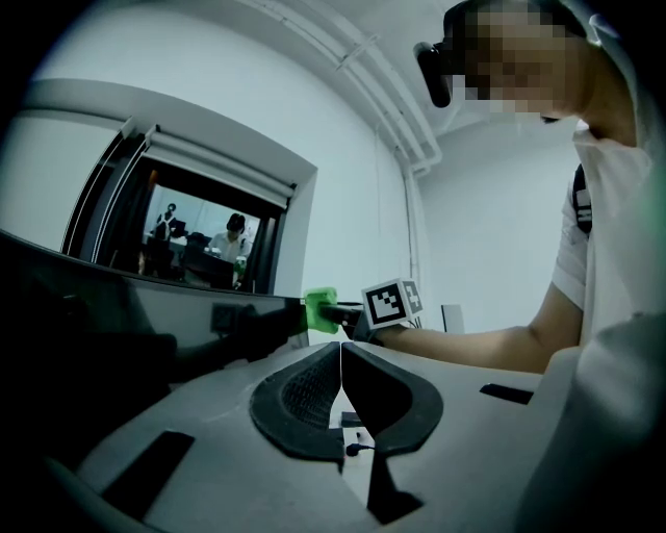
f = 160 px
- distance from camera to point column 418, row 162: 4.8 ft
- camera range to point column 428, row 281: 4.5 ft
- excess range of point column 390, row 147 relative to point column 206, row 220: 2.6 ft
